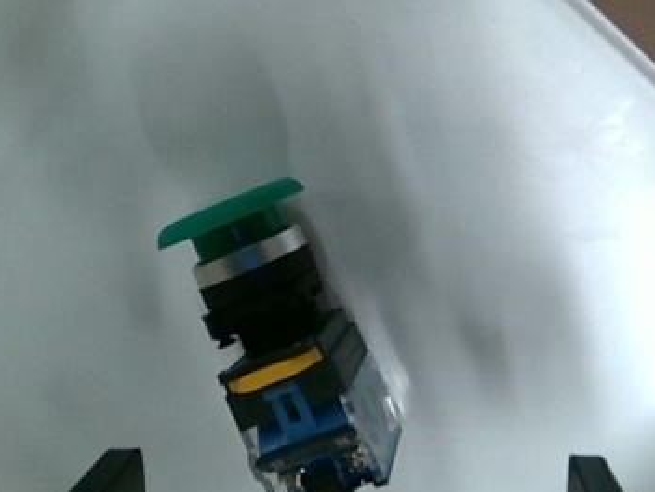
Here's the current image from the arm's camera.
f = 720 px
distance from the button @ [278, 336] to point [209, 192] is roughly 5.4 cm
Looking through the camera, point [10, 392] is about 23.4 cm away.
The distance from the camera to the button @ [278, 336] is 18.3 cm.
The distance between the lens and point [378, 396] is 19.8 cm.
The depth of point [332, 36] is 20.0 cm.
The picture puts point [302, 116] at a depth of 20.5 cm.
